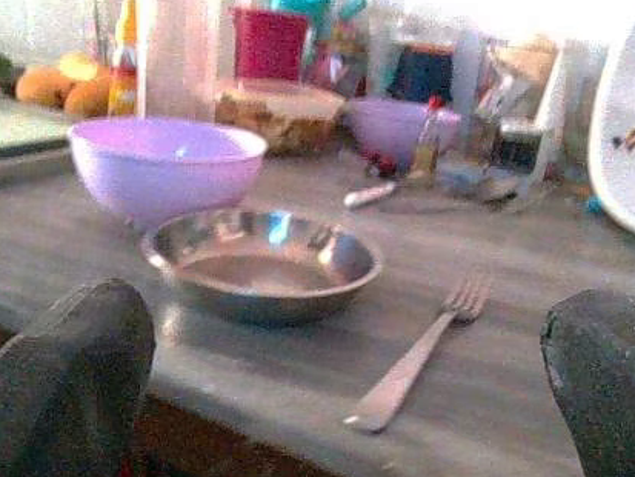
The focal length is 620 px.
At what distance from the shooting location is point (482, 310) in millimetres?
400

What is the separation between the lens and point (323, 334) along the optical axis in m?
0.34

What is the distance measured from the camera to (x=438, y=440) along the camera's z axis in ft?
0.89

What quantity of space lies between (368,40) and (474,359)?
0.61 m

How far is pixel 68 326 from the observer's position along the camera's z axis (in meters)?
0.08

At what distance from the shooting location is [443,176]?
72.1cm

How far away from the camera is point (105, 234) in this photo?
43.9 cm

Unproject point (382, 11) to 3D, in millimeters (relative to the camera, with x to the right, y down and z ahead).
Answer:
(87, -307, 862)

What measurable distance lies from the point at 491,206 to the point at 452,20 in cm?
31.9

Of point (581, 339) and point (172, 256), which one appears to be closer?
point (581, 339)

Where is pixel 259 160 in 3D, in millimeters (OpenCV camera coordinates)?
(-41, -53, 429)

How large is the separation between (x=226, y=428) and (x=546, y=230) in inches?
16.61

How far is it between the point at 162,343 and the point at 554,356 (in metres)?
0.25

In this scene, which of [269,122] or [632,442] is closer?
[632,442]

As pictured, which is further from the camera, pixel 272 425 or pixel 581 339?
pixel 272 425

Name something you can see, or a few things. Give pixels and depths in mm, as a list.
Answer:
- shallow steel bowl (263, 262): 408 mm
- fork (417, 354): 332 mm

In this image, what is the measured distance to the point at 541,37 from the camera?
767mm

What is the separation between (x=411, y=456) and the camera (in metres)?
0.26
